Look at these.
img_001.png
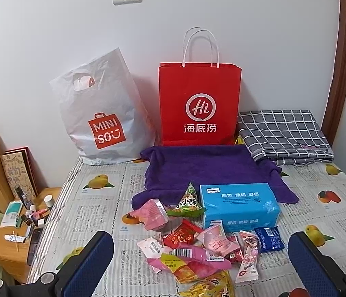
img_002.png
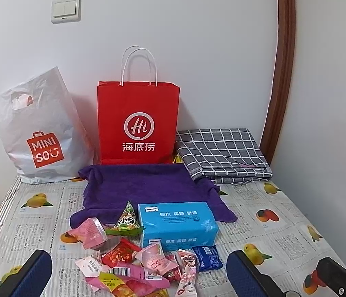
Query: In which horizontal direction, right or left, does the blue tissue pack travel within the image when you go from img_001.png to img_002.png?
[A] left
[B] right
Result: [A]
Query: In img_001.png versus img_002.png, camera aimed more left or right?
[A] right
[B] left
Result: [B]
